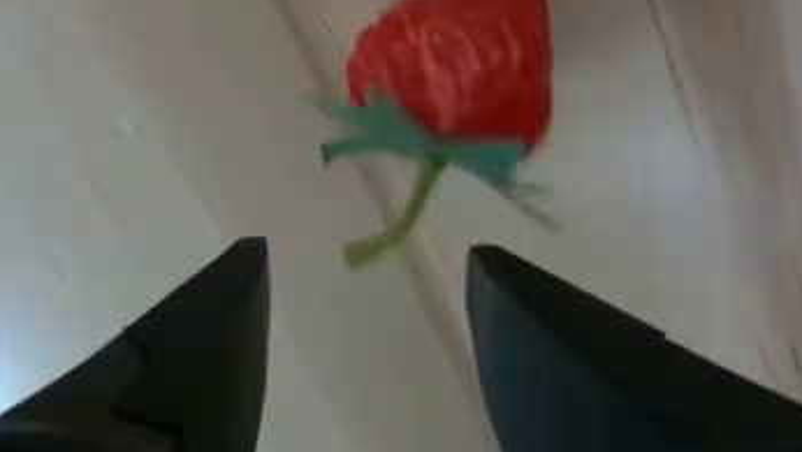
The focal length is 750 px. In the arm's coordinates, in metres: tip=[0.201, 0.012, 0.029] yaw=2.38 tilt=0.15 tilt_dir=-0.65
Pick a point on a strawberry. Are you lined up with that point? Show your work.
Strawberry: at (457, 63)
Going straight down, the gripper lands at: (381, 182)
Gap right in the image ≈ 0.011 m
Gap up in the image ≈ 0.030 m
Image right, in the arm's axes = (cos(yaw), sin(yaw)) = (cos(2.38), sin(2.38)) = (-0.724, 0.690)
Image up, in the arm's axes = (-sin(yaw), cos(yaw)) = (-0.690, -0.724)
Move = gap right × image right + gap up × image up = 0.011 × (-0.724, 0.690) + 0.030 × (-0.690, -0.724) = (-0.029, -0.014) m
New position = tip + move = (0.201, 0.012) + (-0.029, -0.014) = (0.172, -0.002) m
Length of the move = √((-0.029)² + (-0.014)²) = 0.032 m
Lined up (within 0.02 m)? 0.032 ≥ 0.02, so no
